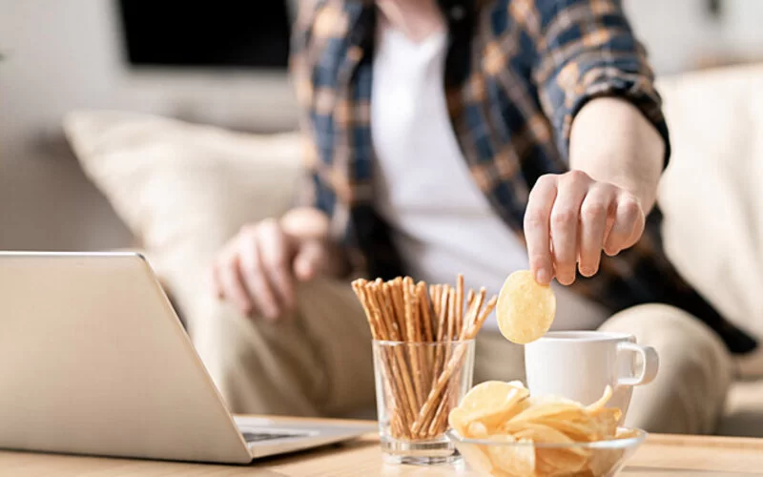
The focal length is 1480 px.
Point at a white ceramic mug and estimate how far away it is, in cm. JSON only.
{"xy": [588, 365], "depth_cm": 117.6}
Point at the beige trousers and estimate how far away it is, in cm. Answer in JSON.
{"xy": [345, 368], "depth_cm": 201.3}
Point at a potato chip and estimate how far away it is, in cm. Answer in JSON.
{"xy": [551, 412], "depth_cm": 104.7}
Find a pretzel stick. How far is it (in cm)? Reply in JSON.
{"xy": [388, 365], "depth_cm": 119.6}
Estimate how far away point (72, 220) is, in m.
3.321
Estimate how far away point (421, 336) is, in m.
1.199
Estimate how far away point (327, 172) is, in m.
2.181
